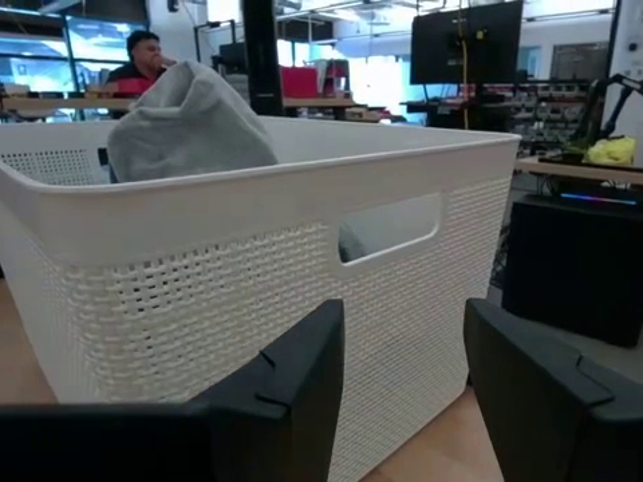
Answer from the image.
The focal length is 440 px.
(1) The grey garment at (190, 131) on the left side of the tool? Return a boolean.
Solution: True
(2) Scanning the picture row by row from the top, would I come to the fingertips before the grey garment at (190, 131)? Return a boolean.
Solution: False.
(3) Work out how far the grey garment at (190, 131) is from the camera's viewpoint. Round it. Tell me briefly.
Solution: Roughly 11 inches.
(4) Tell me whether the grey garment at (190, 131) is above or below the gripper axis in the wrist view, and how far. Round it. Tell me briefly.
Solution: Looks like 1 inch up.
